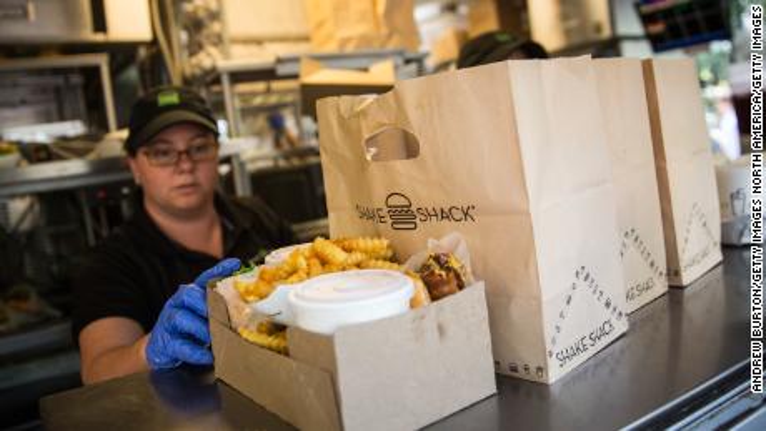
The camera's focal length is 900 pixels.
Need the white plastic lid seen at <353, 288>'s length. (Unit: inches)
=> 4 inches.
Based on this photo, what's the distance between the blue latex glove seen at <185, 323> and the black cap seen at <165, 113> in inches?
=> 30 inches.
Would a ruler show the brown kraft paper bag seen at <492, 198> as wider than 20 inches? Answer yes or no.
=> No.
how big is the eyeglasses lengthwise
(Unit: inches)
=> 5 inches.
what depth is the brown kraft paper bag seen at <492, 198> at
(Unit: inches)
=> 34 inches.
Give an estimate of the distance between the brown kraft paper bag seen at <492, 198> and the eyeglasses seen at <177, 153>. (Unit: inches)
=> 40 inches.
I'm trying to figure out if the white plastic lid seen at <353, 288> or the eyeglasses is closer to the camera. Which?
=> The white plastic lid.
